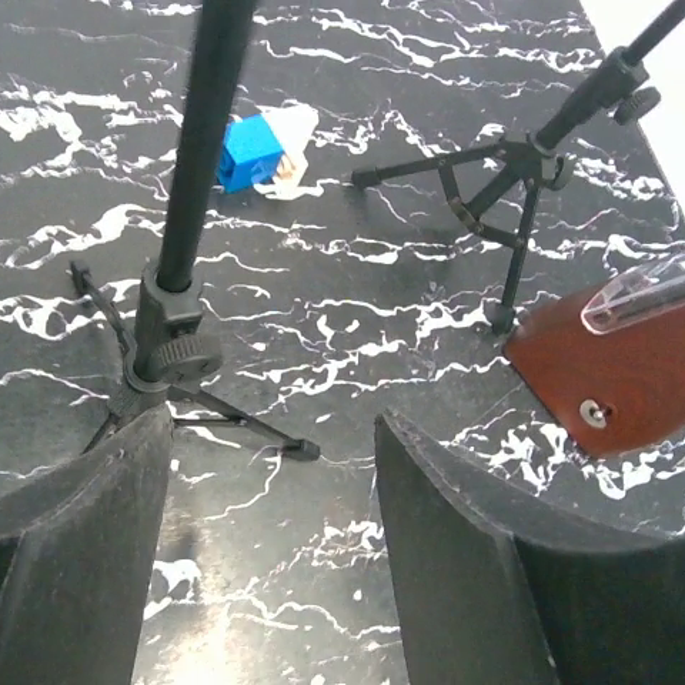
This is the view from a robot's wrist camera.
Operator: Compute the depth of the black cylinder near (224, 24) in camera coordinates.
Robot: 0.095 meters
Operator: how far in front of the tool tip is the black tripod stand near (528, 156), along the approach
Robot: 0.240 meters
Operator: How far left or right should I steer the arm to line up with the black cylinder near (224, 24)?
Robot: Left 0.008 meters
Operator: Which side of the fingers is the black tripod stand near (528, 156) on, and how far over?
Robot: Right 0.161 meters
